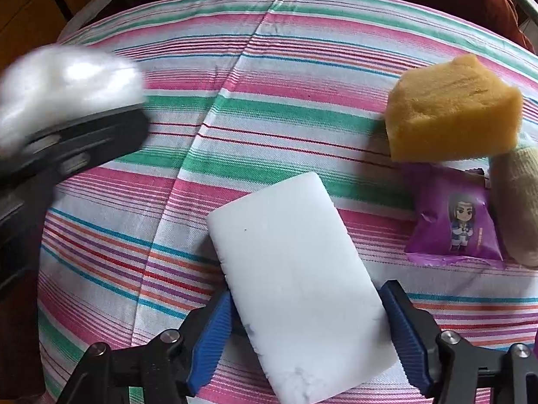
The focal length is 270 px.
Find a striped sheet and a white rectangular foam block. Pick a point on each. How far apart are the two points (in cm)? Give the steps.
Striped sheet: pixel (315, 52), depth ≈ 17.6 cm
White rectangular foam block: pixel (297, 282), depth ≈ 10.3 cm
Difference across the image ≈ 14.9 cm
Depth difference = 17.6 − 10.3 = 7.3 cm
Straight-line distance = √(difference across the image² + depth difference²) = √(14.9² + 7.3²) = 16.6 cm
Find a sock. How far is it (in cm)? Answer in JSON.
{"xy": [529, 204], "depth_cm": 9.8}
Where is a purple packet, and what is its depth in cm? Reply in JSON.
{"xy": [453, 221], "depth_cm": 10.5}
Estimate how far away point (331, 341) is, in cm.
9.5
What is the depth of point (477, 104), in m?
0.095
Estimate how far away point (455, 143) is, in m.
0.108
